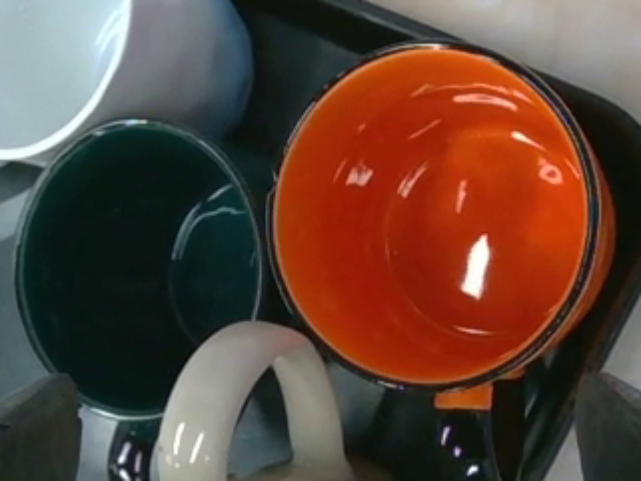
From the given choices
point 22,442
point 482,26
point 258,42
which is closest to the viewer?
point 22,442

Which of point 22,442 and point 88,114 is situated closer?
point 22,442

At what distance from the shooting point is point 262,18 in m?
0.33

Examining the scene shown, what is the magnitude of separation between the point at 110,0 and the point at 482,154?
142mm

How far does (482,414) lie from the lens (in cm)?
22.1

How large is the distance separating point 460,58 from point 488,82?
0.056ft

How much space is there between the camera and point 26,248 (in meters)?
0.27

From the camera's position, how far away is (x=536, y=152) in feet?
0.93

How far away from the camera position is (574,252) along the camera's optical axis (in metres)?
0.28

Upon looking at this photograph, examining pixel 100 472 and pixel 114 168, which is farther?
pixel 100 472

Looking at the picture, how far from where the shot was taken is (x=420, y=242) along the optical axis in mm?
298

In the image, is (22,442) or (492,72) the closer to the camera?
(22,442)

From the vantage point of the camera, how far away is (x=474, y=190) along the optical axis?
29.2 centimetres

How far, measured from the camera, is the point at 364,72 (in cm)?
22.9

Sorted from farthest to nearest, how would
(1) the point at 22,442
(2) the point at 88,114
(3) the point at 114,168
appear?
(3) the point at 114,168 → (2) the point at 88,114 → (1) the point at 22,442

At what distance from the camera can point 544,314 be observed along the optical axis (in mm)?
276

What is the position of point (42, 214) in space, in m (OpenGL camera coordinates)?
(-0.087, 0.008, -0.274)

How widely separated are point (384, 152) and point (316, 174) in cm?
3.5

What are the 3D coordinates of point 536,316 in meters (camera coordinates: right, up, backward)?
(0.070, -0.025, -0.278)

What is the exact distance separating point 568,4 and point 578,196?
0.07 meters

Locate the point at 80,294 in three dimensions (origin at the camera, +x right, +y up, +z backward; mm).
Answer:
(-80, -18, -293)

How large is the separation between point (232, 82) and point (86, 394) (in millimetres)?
121

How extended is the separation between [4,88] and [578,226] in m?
0.20
